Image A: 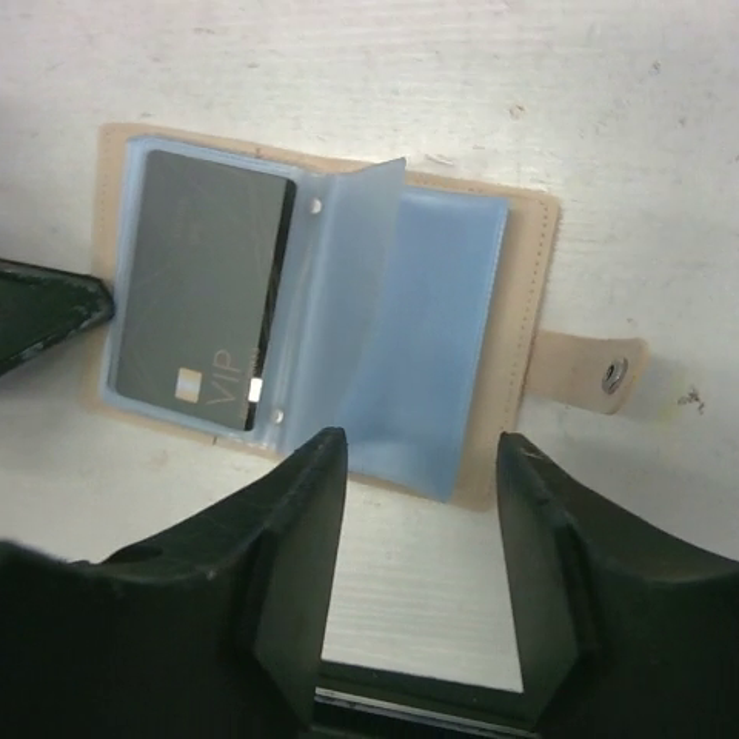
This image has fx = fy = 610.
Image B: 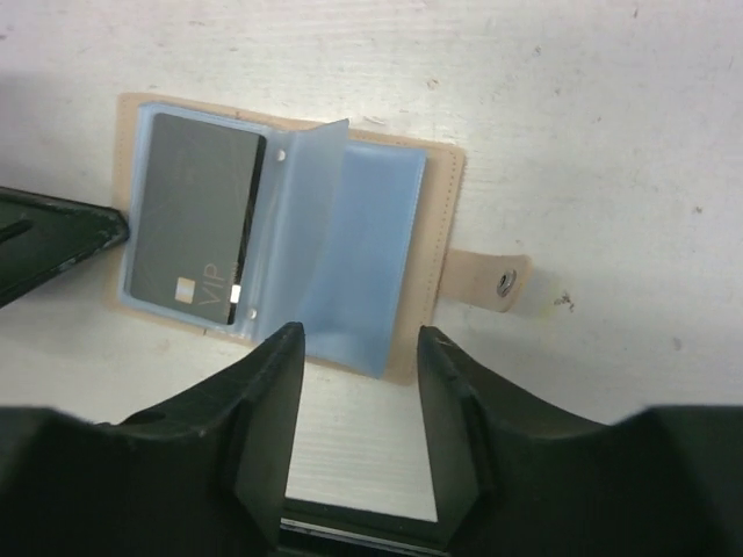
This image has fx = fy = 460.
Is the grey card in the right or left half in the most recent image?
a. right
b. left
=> b.
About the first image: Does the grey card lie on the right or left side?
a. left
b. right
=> a.
